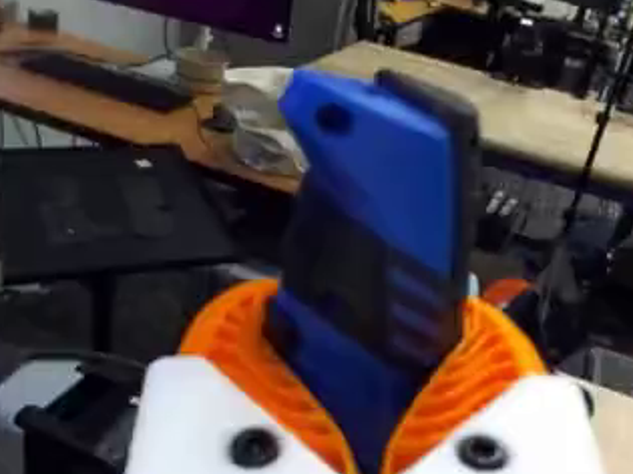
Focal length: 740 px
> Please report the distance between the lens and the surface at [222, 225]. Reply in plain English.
I'd say 1.00 m.
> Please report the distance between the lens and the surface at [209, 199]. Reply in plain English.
I'd say 1.08 m.
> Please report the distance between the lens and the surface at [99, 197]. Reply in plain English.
I'd say 1.04 m.
